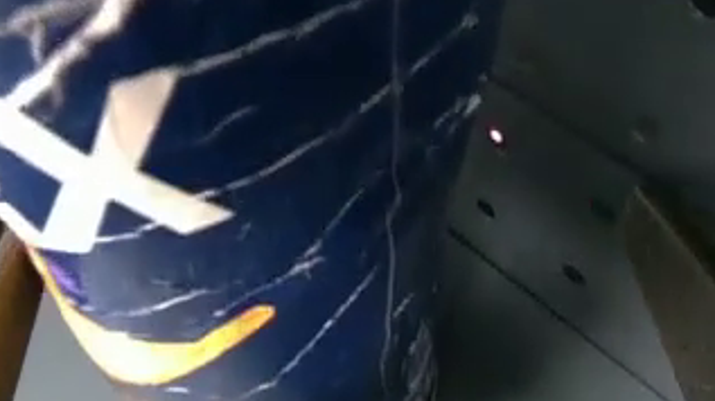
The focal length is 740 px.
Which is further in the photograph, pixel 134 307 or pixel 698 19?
pixel 698 19

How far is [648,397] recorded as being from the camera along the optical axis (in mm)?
162

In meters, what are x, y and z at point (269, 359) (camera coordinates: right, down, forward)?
(-0.010, 0.019, 0.084)

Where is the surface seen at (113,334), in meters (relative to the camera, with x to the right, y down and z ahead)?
(-0.026, 0.014, 0.076)

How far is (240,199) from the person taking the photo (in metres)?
0.061

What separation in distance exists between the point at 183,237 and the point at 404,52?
24 millimetres

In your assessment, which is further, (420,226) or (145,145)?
(420,226)

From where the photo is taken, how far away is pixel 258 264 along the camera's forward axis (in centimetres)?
7.0

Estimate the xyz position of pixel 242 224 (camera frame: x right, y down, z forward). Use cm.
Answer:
(-1.0, 0.2, 6.4)

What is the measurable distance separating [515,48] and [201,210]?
0.083 meters

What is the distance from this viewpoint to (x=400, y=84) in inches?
2.49

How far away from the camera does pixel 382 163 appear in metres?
0.069

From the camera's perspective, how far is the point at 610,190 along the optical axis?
0.432ft

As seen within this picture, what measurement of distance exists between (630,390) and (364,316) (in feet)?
0.323

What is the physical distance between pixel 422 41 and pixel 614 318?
11.0cm

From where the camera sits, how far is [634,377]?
0.164m

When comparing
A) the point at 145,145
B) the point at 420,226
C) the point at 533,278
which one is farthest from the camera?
the point at 533,278

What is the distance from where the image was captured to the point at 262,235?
66mm

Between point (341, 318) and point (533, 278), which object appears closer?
point (341, 318)

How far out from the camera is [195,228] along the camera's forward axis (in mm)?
62

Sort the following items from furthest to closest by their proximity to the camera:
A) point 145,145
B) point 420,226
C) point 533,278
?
point 533,278 > point 420,226 > point 145,145

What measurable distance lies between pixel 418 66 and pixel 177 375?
0.046m

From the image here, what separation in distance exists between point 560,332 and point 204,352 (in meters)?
0.113
